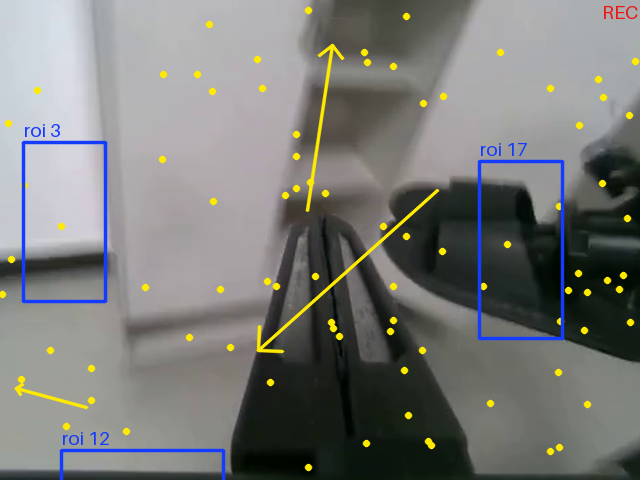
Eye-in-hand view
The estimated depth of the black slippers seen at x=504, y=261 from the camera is 28.1 cm.
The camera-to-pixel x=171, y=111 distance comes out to 39.0 cm.
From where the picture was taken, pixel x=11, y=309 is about 66.2 cm away.
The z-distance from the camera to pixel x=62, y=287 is 70.8 cm.
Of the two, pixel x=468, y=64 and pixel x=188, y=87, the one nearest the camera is pixel x=188, y=87.
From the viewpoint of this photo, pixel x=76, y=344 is 66.2 cm away.
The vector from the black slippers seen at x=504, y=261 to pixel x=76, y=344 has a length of 64.6 cm.
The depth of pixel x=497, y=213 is 29.2 cm.
